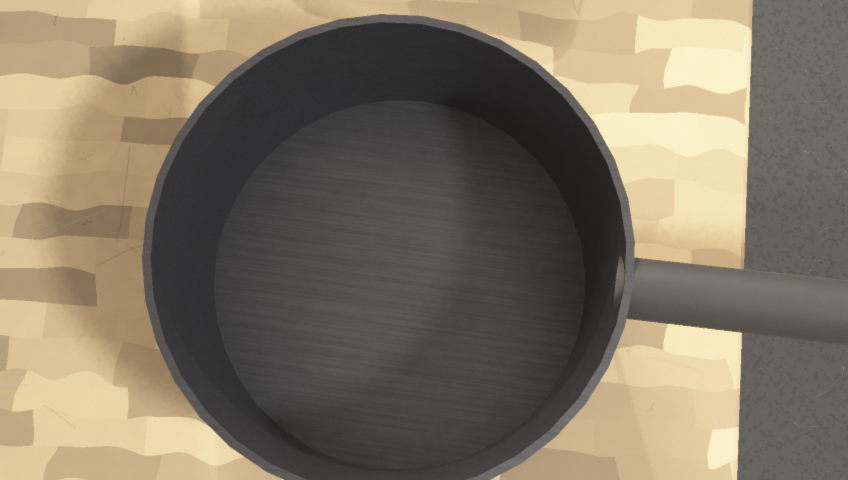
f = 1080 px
How much is the distance from the point at (430,13) to the pot near (412,257)?
0.111 m
How much is the distance from the point at (321,105) to the point at (598,141)?
0.134 m
How much is the distance from the point at (421,119) to the point at (415,372)?
0.110 m
How much is the distance from the point at (300,219) to the point at (389,1)?
0.107 m
So is the pot near (412,257) further from the camera than 0.8 m, would you say?
No
the depth at the point at (598,141)?
0.377 m
What's the camera depth reading for the point at (415,372)?
0.456 m
